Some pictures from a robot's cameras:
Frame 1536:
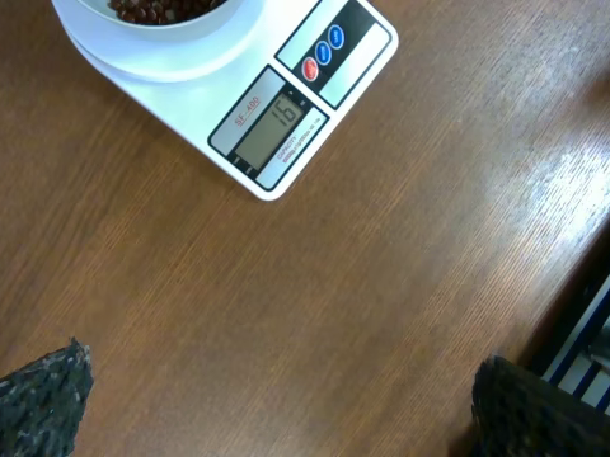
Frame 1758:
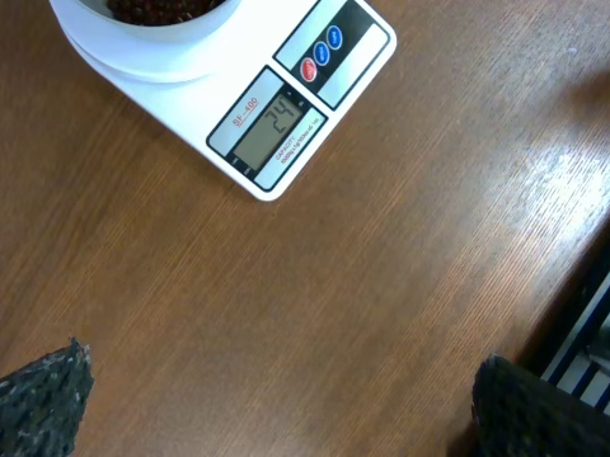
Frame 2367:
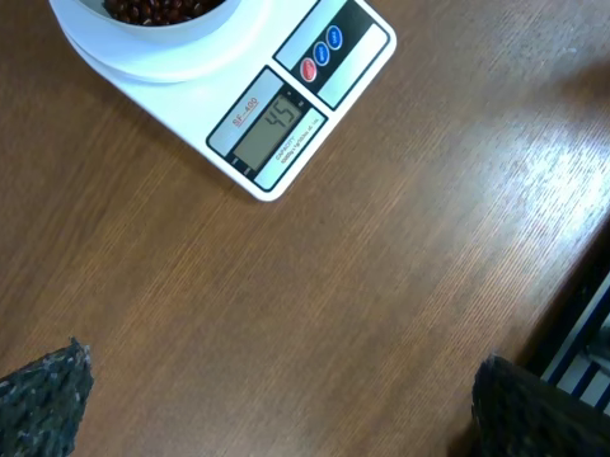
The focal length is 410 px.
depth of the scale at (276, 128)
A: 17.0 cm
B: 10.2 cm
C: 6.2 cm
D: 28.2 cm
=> D: 28.2 cm
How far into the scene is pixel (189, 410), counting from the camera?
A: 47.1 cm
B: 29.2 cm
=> B: 29.2 cm
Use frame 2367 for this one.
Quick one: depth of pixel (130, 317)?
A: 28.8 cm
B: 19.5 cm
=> A: 28.8 cm
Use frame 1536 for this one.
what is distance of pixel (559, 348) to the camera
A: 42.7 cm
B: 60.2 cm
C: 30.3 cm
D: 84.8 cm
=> C: 30.3 cm
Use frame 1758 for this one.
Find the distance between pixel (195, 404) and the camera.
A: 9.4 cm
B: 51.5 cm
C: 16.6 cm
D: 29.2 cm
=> D: 29.2 cm
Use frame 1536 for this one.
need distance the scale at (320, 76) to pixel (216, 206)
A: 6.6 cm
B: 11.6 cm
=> B: 11.6 cm
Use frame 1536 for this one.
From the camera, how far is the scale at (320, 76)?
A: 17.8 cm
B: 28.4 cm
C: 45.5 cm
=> B: 28.4 cm
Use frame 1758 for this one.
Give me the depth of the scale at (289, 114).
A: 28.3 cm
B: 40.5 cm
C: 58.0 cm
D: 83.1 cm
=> A: 28.3 cm
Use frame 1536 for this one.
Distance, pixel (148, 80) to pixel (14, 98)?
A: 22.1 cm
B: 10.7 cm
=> B: 10.7 cm
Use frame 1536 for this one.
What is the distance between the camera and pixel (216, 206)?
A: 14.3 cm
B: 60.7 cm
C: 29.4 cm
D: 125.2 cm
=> C: 29.4 cm
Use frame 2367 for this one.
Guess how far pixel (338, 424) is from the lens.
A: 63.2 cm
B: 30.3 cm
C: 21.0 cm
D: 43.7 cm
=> B: 30.3 cm
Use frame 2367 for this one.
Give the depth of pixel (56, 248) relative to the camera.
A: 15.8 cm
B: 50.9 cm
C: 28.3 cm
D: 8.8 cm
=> C: 28.3 cm
